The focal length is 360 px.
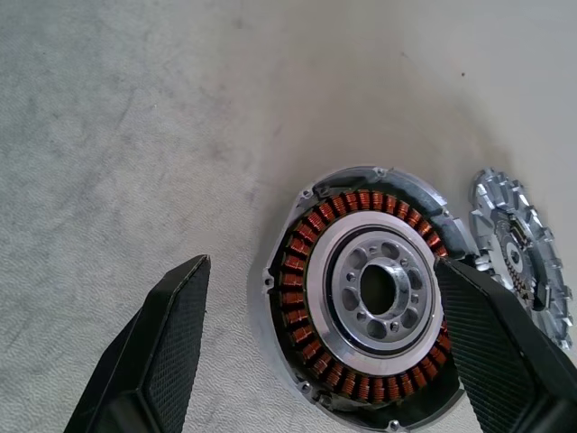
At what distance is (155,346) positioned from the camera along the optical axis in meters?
0.065

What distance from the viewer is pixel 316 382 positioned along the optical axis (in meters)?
0.118

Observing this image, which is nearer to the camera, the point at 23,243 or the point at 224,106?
the point at 23,243

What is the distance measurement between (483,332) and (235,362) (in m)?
0.082

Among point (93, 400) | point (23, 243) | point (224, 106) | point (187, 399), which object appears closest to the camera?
point (93, 400)

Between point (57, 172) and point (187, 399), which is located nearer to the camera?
point (187, 399)

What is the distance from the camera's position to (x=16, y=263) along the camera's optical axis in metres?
0.110

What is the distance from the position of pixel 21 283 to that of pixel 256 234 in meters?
0.080

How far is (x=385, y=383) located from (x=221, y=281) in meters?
0.070

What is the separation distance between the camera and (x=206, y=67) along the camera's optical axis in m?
0.158

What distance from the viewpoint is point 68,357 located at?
0.107 metres

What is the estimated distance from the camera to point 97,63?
14.0 centimetres

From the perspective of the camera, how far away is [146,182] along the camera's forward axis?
132mm

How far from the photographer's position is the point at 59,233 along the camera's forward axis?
117 mm

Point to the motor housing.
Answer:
[365, 294]

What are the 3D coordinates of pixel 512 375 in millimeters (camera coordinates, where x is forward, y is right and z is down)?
(66, 44, 31)

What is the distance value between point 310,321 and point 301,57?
132mm

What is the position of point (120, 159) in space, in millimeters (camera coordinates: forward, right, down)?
(131, -60, -20)
